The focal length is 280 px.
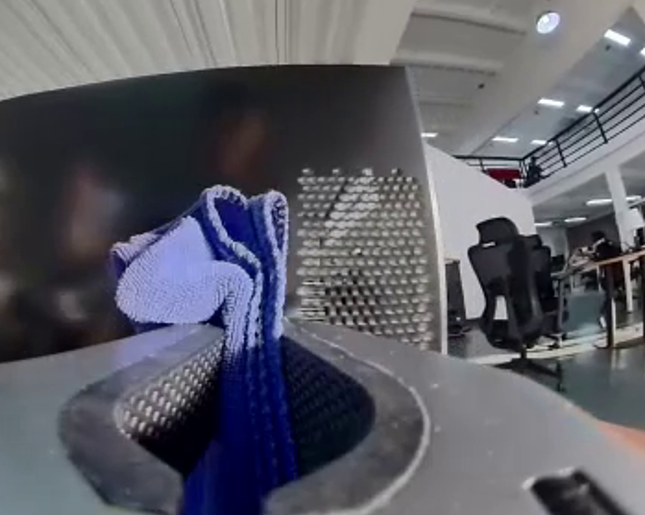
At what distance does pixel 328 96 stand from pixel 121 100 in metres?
0.12

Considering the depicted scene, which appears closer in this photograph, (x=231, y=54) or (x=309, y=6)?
(x=309, y=6)

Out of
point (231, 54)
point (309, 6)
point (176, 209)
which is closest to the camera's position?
point (176, 209)

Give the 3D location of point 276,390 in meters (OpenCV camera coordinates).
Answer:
(-0.013, 0.044, 0.092)

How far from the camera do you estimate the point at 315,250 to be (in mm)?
125

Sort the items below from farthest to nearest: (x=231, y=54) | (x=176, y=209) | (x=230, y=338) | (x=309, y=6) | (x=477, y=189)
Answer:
1. (x=477, y=189)
2. (x=231, y=54)
3. (x=309, y=6)
4. (x=176, y=209)
5. (x=230, y=338)

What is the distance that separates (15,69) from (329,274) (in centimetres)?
346.6

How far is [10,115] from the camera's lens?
0.10m

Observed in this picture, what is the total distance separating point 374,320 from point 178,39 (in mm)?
2462

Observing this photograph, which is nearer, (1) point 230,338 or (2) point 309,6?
(1) point 230,338

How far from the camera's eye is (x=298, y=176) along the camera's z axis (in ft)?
0.42

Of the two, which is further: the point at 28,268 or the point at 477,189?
the point at 477,189

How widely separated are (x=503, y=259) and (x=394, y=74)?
83.01 inches

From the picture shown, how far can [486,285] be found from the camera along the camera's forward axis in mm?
1994

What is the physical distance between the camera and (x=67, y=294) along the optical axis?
0.345 feet

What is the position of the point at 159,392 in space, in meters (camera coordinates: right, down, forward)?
(-0.040, 0.038, 0.066)

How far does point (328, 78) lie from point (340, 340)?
13.3 cm

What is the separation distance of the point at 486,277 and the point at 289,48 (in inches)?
90.92

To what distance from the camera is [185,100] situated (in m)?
0.12

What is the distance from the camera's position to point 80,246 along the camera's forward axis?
108 millimetres

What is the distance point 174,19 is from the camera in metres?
1.33

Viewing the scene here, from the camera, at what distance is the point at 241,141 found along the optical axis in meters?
0.13

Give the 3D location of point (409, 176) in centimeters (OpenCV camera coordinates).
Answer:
(4.4, -3.8, 13.6)
